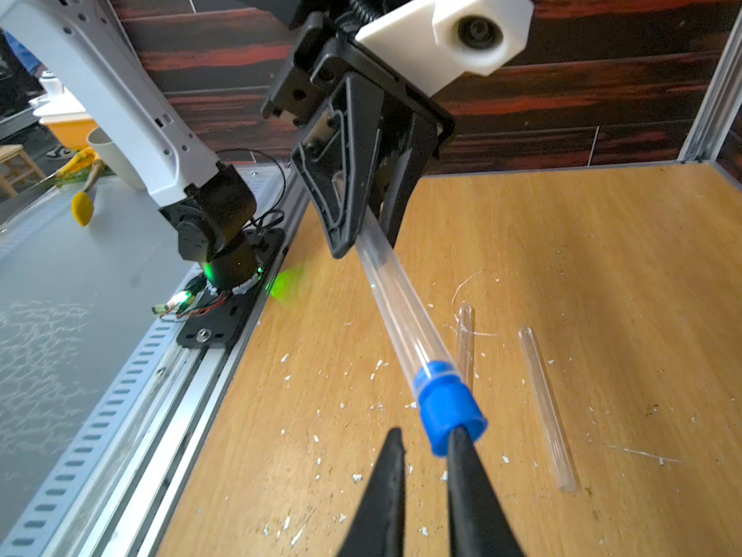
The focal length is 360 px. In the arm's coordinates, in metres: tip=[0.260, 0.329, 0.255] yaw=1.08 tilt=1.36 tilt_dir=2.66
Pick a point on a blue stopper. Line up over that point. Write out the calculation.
Blue stopper: at (445, 404)
Spot straight below the gripper: (419, 445)
Gap right in the image ≈ 0.007 m
Gap up in the image ≈ 0.006 m
Image right, in the arm's axes = (cos(yaw), sin(yaw)) = (cos(1.08), sin(1.08)) = (0.471, 0.882)
Image up, in the arm's axes = (-sin(yaw), cos(yaw)) = (-0.882, 0.471)
Move = gap right * image right + gap up * image up = 0.007 * (0.471, 0.882) + 0.006 * (-0.882, 0.471) = (-0.002, 0.009) m
New position = tip + move = (0.260, 0.329) + (-0.002, 0.009) = (0.258, 0.338) m
Distance to move = sqrt((-0.002)^2 + 0.009^2) = 0.009 m
Lined up already (within 0.02 m)? 0.009 < 0.02, so yes
